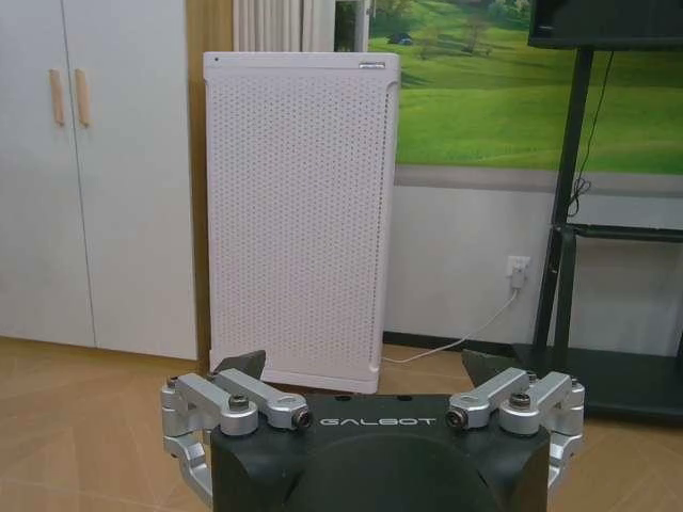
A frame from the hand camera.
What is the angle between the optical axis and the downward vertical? roughly 77 degrees
